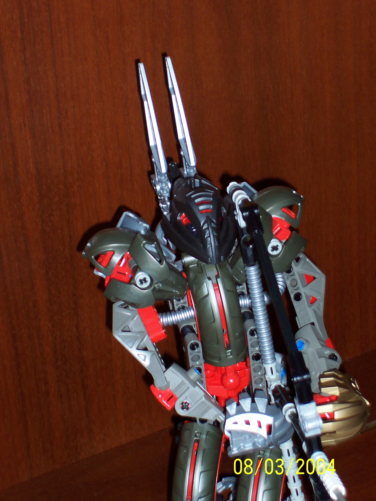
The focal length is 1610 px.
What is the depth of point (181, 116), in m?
0.800
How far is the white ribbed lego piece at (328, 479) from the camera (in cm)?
76.0
